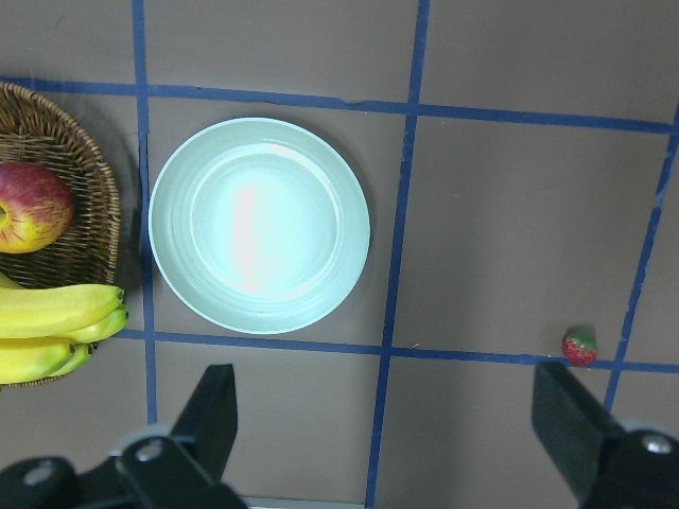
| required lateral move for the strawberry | Right |
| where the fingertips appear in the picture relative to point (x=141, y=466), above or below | Above |
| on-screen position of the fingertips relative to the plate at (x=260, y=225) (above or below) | Below |
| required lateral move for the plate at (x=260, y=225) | Left |
